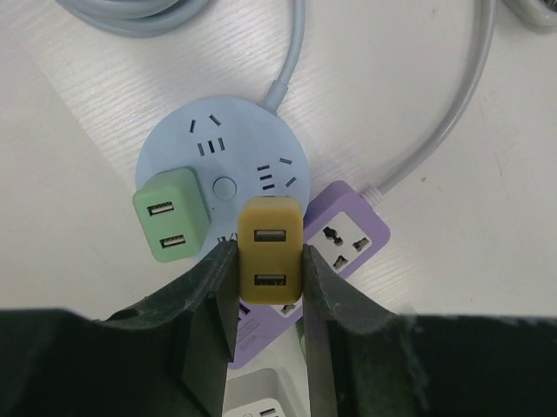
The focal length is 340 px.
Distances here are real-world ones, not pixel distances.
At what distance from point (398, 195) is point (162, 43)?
189 mm

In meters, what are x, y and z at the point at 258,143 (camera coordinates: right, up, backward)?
(-0.014, 0.041, -0.204)

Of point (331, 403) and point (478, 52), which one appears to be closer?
point (331, 403)

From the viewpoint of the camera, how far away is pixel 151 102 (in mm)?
218

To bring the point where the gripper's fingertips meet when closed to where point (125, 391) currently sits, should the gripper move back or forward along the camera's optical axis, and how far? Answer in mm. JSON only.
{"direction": "back", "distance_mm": 103}

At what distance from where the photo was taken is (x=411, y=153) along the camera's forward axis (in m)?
0.24

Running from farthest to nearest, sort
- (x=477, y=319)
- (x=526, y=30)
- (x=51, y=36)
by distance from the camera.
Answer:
(x=526, y=30)
(x=51, y=36)
(x=477, y=319)

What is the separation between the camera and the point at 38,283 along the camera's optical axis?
0.828 ft

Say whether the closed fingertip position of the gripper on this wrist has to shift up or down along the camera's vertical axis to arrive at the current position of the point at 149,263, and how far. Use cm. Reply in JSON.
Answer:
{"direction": "down", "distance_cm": 2.3}

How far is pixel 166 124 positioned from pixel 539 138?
26.1 cm

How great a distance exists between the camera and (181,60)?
211 millimetres

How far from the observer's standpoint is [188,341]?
0.07 metres

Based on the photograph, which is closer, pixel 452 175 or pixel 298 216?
pixel 298 216

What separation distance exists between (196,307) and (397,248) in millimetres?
217

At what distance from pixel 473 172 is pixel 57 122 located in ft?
0.95

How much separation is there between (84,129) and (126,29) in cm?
6.9

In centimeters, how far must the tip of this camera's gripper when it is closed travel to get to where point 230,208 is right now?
7.4

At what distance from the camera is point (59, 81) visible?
0.688ft

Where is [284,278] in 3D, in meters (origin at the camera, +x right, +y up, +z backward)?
(0.001, -0.027, -0.138)

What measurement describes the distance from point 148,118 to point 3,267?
15.7 centimetres

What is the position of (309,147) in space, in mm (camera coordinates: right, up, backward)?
(19, 45, -235)

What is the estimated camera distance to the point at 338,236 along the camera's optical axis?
0.743 ft

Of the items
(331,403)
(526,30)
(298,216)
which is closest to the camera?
(331,403)

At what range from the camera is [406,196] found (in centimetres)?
25.3

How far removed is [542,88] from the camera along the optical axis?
236 mm

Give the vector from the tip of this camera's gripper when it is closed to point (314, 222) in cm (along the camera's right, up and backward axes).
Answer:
(2.6, 0.9, -7.2)

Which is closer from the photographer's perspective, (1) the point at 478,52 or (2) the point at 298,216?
(2) the point at 298,216
